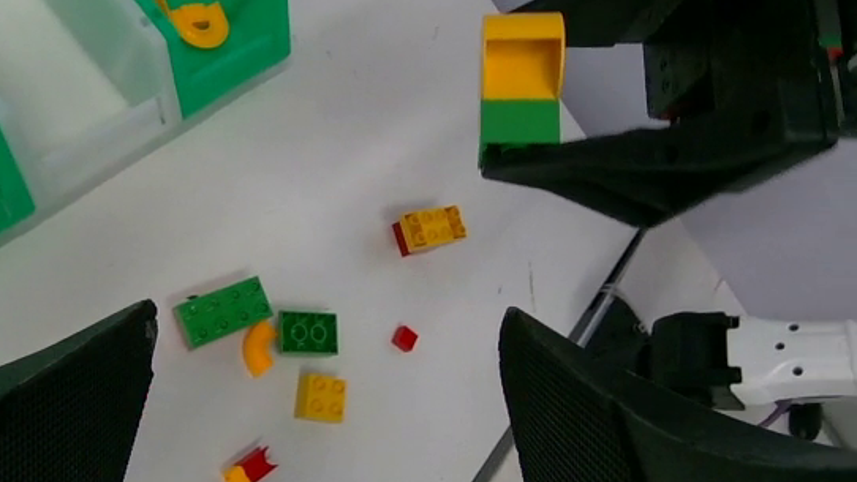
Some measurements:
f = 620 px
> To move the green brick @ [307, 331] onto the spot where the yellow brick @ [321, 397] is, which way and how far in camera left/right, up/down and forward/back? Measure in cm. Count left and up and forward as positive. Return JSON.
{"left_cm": -1.1, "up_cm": -4.8, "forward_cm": -0.8}
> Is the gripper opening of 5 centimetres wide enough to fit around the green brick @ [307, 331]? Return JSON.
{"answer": true}
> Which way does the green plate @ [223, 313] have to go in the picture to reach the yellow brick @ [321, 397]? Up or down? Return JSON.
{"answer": "down"}
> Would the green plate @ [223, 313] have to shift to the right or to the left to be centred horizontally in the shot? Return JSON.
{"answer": "right"}
